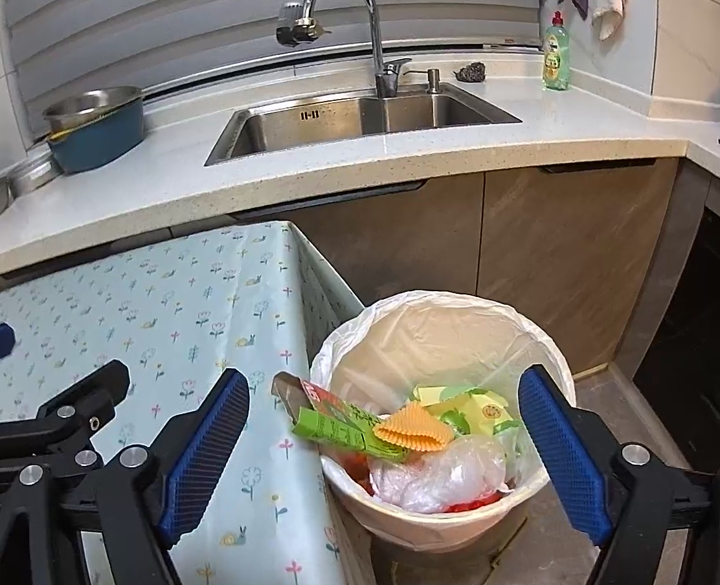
Compared with pixel (357, 373), pixel (502, 287) is farther from the lens by thirty-four centimetres.
Compared with pixel (270, 186), pixel (494, 241) is farther from the lens by fifteen centimetres.
Compared with pixel (652, 25), pixel (673, 370) is farther from the lens by twenty-three centimetres.
From pixel (494, 241) to pixel (673, 370) it is sixty-five centimetres.
The estimated distance from pixel (357, 373) to pixel (270, 186) is twenty-nine centimetres.
The segment joining pixel (502, 287) and pixel (109, 127) has a length of ninety-three centimetres.
In this image, the depth of pixel (109, 127) is roughly seventy-three centimetres.
